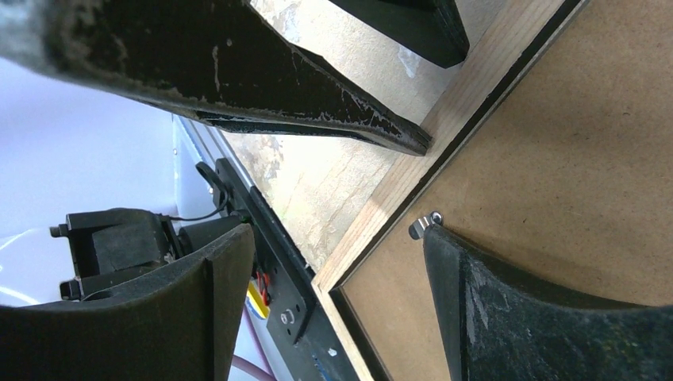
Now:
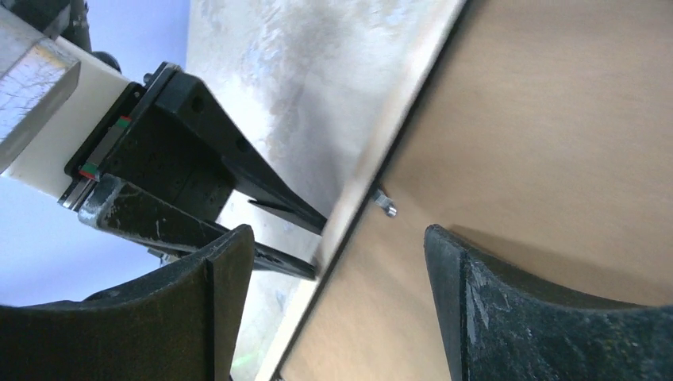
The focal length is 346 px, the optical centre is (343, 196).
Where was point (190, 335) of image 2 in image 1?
on the gripper
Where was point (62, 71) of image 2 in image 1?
moved
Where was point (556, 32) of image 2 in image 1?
out of view
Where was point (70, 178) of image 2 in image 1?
moved
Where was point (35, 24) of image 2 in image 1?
moved
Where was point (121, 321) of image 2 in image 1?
on the gripper
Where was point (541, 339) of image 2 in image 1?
on the gripper
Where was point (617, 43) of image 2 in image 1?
out of view
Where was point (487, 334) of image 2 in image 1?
on the gripper
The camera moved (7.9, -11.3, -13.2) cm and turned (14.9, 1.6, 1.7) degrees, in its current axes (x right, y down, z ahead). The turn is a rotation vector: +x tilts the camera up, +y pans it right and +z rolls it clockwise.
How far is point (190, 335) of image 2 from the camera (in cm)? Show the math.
Match in image 1: it moves with the camera, so can't triangulate
Depth: about 8.8 cm
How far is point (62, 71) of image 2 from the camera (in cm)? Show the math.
Match in image 1: it moved, so can't triangulate
Depth: about 9.7 cm
